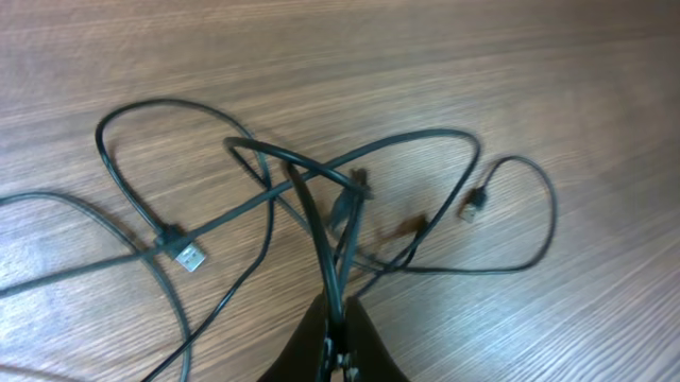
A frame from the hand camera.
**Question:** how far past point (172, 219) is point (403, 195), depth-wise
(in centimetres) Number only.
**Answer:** 6.7

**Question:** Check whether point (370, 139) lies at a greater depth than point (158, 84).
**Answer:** yes

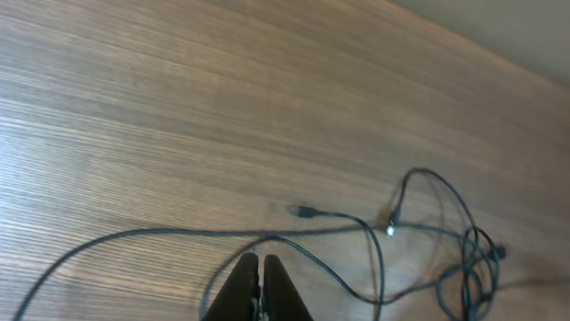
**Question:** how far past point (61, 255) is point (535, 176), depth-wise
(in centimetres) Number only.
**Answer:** 23.3

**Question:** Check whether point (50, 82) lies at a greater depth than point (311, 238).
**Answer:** no

